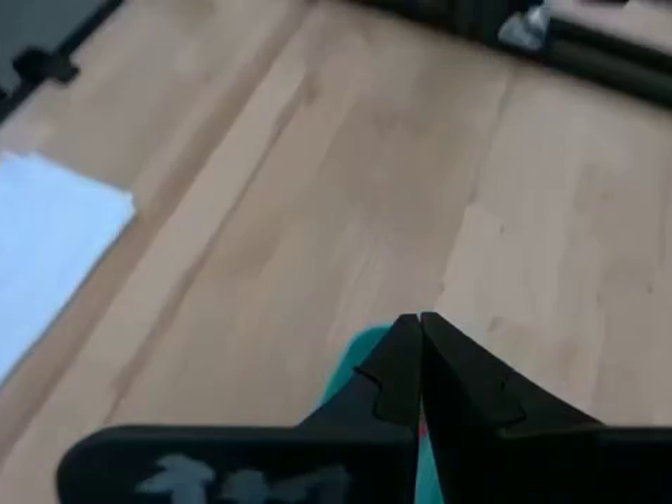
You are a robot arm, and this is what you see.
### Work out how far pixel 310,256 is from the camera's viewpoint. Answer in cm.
38.3 centimeters

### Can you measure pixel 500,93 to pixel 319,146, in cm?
20.7 centimeters

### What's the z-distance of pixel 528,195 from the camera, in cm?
41.7 centimeters

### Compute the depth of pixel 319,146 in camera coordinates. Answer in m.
0.434 meters

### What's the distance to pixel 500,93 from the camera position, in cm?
47.3 centimeters

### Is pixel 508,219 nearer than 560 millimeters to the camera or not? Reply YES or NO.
YES

